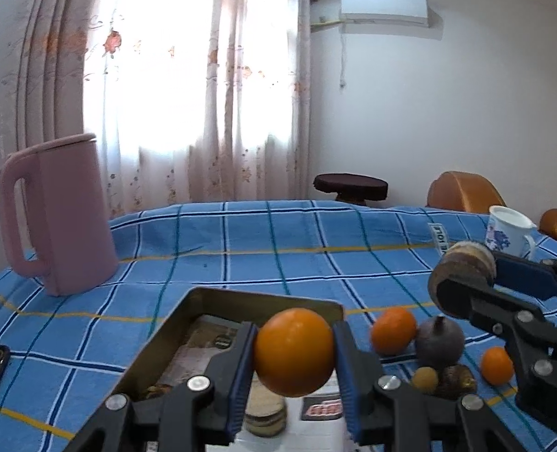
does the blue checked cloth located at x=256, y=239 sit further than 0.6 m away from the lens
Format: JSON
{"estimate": false}

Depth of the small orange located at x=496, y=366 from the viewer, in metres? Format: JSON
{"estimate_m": 0.168}

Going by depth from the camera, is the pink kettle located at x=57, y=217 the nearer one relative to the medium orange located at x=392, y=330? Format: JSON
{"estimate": false}

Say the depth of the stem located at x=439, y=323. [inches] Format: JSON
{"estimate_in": 7.8}

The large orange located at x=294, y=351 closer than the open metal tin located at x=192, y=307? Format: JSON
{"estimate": true}

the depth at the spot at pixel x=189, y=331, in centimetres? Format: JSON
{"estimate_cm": 25.2}

